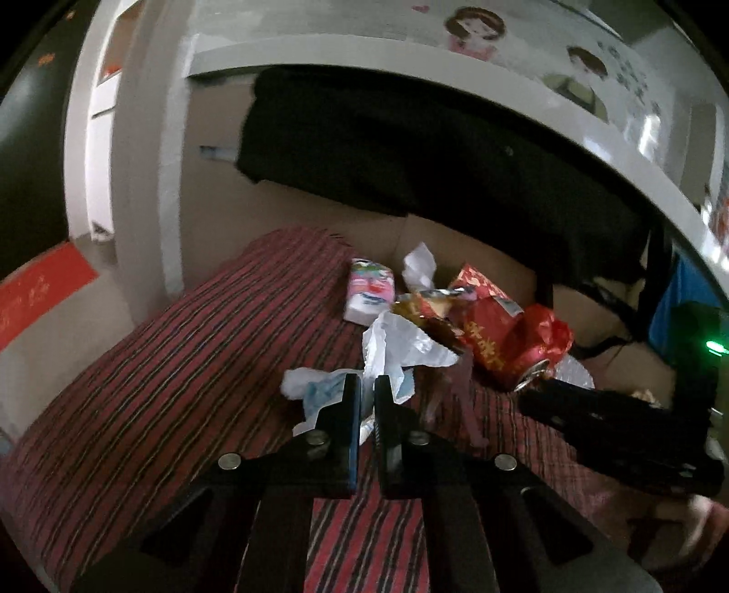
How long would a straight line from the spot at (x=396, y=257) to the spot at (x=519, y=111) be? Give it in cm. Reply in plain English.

The vector from the spot at (x=396, y=257) to the spot at (x=519, y=111) has a length of 27.7 cm.

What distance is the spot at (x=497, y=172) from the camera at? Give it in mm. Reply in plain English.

The spot at (x=497, y=172) lies at roughly 288 mm from the camera.

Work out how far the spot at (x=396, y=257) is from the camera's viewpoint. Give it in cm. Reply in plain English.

Seen from the camera, the spot at (x=396, y=257) lies at a depth of 41.5 cm.

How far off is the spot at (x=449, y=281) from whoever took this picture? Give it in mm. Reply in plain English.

The spot at (x=449, y=281) has a depth from the camera of 404 mm.

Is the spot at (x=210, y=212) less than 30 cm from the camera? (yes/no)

no

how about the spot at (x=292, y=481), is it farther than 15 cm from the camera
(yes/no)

no

